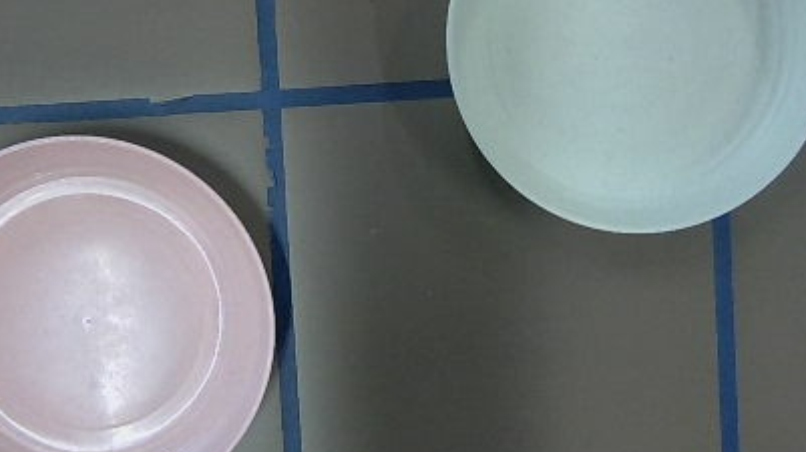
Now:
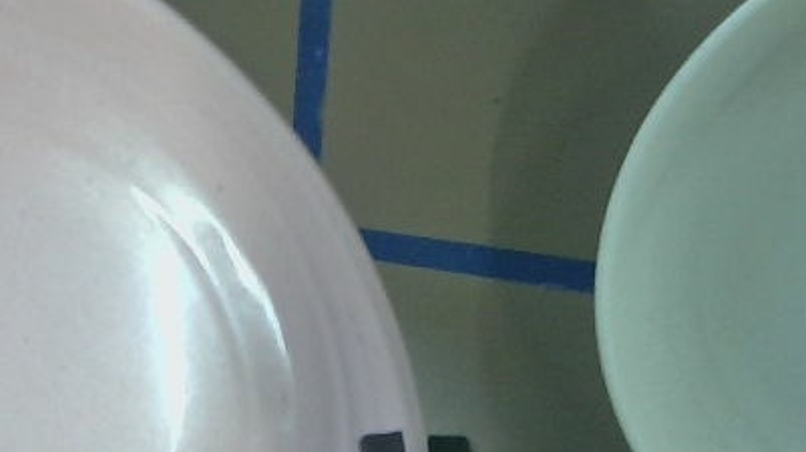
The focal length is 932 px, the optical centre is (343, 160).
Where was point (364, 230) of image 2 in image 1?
[309, 88]
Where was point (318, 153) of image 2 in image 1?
[276, 49]
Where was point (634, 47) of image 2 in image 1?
out of view
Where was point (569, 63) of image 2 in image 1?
out of view
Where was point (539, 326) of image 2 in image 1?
[417, 123]
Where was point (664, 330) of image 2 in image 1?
[484, 95]
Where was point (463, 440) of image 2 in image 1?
on the gripper
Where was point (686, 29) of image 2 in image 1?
out of view
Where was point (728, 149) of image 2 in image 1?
out of view
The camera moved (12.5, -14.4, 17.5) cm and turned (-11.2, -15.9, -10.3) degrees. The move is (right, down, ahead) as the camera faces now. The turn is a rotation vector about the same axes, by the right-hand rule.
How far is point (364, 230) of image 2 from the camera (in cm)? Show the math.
In image 1: (309, 88)
Lens distortion: small
Without the rotation = (309, 88) rotated by (11.2, 15.9, 10.3) degrees = (607, -87)
Shift in y = -87 - 230 = -317 px
Pixels from centre = -87 - 160 = -247 px
Depth = (focal length * move down - pixels from centre * move ahead) / shift = (932 * (-14.4) - (-247) * 17.5) / (-317) = (-13420.8 - (-4322.5)) / (-317) = -9098.3 / (-317) = 28.7 cm
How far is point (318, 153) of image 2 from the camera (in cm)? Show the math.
In image 1: (276, 49)
Lens distortion: small
Without the rotation = (276, 49) rotated by (11.2, 15.9, 10.3) degrees = (580, -134)
Shift in y = -134 - 153 = -287 px
Pixels from centre = -134 - 160 = -294 px
Depth = (focal length * move down - pixels from centre * move ahead) / shift = (932 * (-14.4) - (-294) * 17.5) / (-287) = (-13420.8 - (-5145)) / (-287) = -8275.8 / (-287) = 28.8 cm
